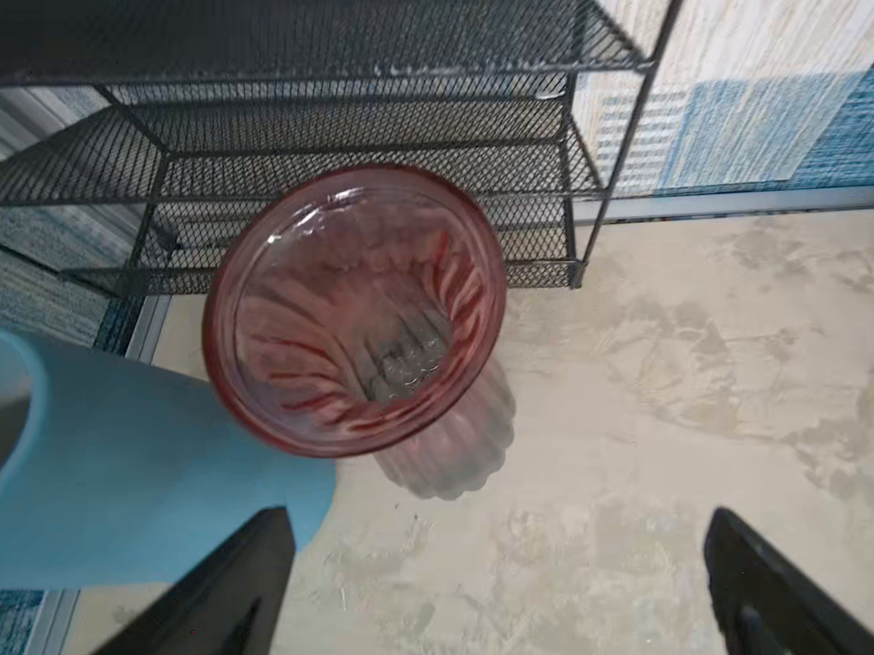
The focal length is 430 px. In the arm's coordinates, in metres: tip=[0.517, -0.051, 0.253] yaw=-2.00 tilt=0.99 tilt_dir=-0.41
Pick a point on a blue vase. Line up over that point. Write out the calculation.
Blue vase: at (101, 469)
Where the gripper would land: (510, 544)
Gap right in the image ≈ -0.135 m
Gap up in the image ≈ 0.019 m
Image right, in the arm's axes = (cos(yaw), sin(yaw)) = (cos(-2.00), sin(-2.00)) = (-0.416, -0.909)
Image up, in the arm's axes = (-sin(yaw), cos(yaw)) = (0.909, -0.416)
Move = gap right × image right + gap up × image up = -0.135 × (-0.416, -0.909) + 0.019 × (0.909, -0.416) = (0.073, 0.115) m
Goal = tip + move = (0.517, -0.051) + (0.073, 0.115) = (0.590, 0.064) m
Length of the move = √(0.073² + 0.115²) = 0.136 m
Already lined up (within 0.02 m)? 0.136 ≥ 0.02, so no
